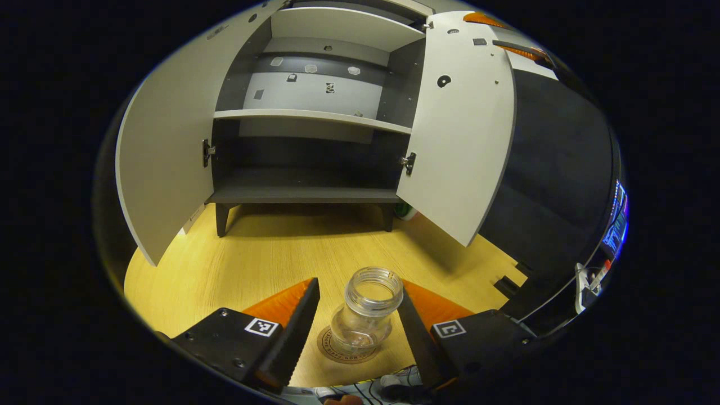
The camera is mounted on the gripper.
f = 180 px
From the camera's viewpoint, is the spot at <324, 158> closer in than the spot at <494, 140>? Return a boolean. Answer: false
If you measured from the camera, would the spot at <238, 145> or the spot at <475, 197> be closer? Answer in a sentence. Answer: Between the spot at <238, 145> and the spot at <475, 197>, the one that comes first in depth is the spot at <475, 197>.
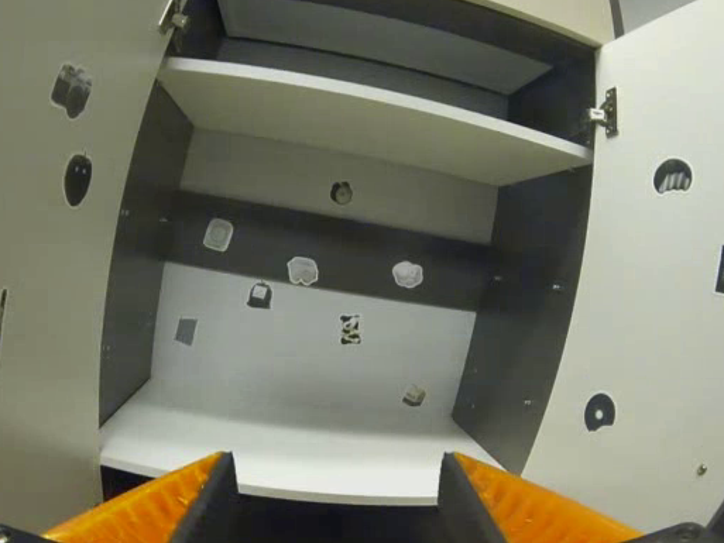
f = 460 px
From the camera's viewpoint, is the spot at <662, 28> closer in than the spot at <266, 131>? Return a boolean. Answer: true
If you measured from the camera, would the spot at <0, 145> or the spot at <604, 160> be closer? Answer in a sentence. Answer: Between the spot at <0, 145> and the spot at <604, 160>, the one that comes first in depth is the spot at <0, 145>.
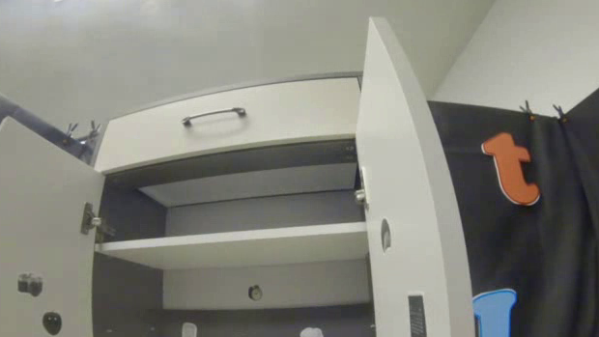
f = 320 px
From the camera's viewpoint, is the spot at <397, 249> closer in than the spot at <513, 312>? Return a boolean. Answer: true
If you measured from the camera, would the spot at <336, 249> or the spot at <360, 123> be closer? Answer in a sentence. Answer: Between the spot at <336, 249> and the spot at <360, 123>, the one that comes first in depth is the spot at <360, 123>.
